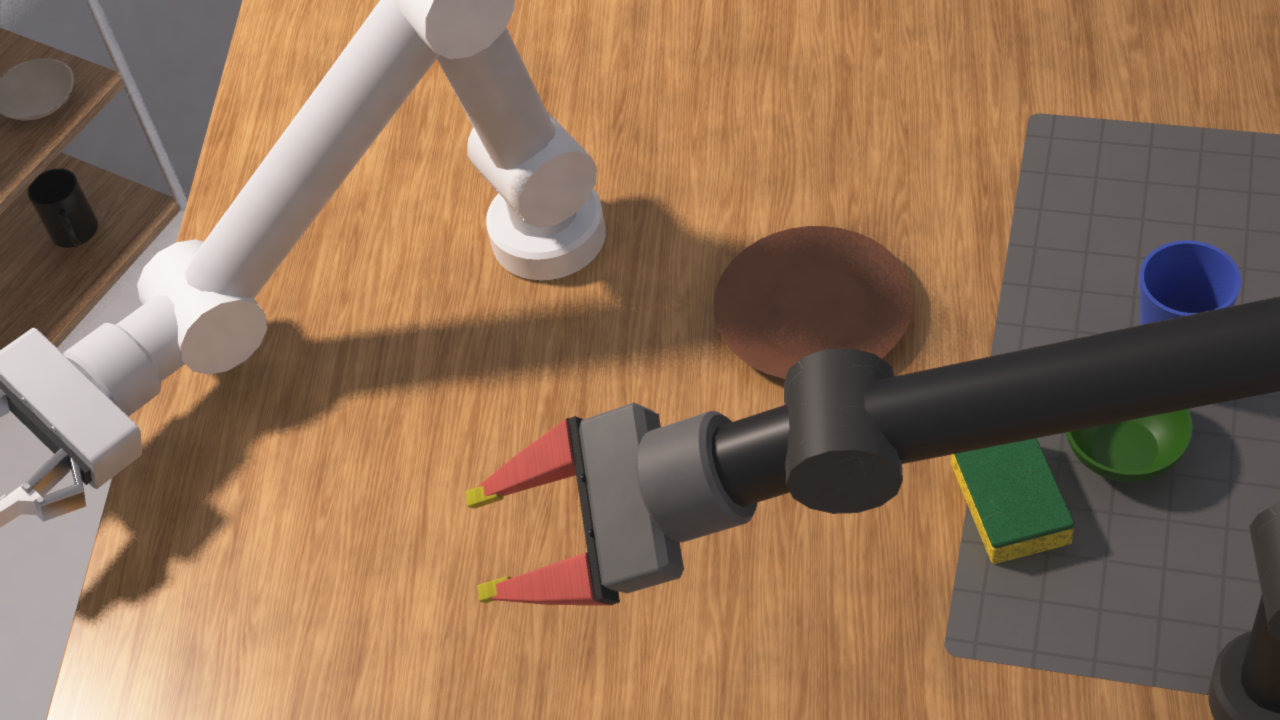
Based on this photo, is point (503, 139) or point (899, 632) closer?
point (899, 632)

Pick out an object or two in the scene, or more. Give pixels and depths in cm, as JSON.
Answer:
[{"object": "sponge", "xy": [1013, 499], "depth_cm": 141.7}]

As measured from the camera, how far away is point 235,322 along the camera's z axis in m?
1.536

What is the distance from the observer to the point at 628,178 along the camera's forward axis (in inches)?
66.65

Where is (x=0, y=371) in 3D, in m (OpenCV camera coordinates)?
(-0.485, 0.009, 1.475)

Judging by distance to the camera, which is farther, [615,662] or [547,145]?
[547,145]

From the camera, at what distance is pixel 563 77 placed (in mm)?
1778

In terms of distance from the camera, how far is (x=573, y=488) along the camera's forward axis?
1501mm

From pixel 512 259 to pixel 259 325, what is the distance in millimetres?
216

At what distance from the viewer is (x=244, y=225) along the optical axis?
149.2 cm

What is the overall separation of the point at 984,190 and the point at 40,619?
1553mm

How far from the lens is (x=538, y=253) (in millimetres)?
1606

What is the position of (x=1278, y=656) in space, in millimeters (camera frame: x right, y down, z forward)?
(405, 188, 1234)

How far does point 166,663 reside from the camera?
4.747ft

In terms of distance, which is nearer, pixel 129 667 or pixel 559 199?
pixel 129 667

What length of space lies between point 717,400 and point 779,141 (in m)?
0.283

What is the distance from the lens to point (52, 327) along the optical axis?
2.916 metres

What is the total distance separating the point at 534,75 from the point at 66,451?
1.865 feet
